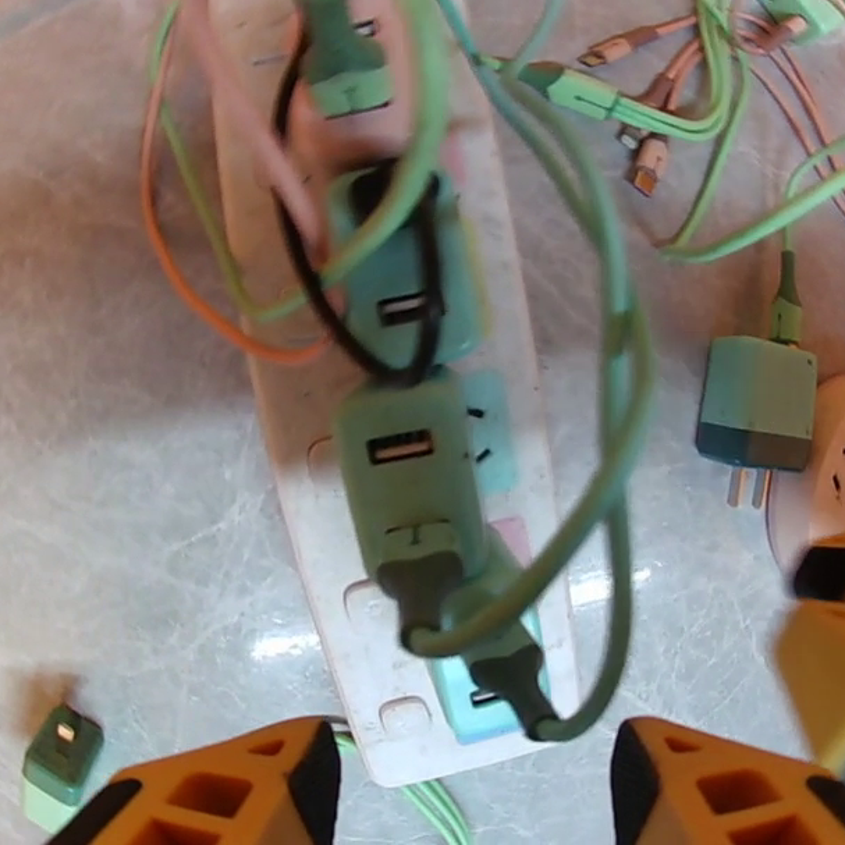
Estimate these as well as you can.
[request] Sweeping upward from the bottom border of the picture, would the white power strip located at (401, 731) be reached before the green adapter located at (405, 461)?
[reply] Yes.
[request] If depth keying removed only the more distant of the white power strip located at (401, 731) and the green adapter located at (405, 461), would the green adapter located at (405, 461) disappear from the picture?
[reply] No.
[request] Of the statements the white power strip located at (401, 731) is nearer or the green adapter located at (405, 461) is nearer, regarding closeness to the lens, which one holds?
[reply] The green adapter is nearer.
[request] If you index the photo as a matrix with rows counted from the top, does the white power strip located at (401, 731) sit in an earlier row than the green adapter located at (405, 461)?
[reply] No.
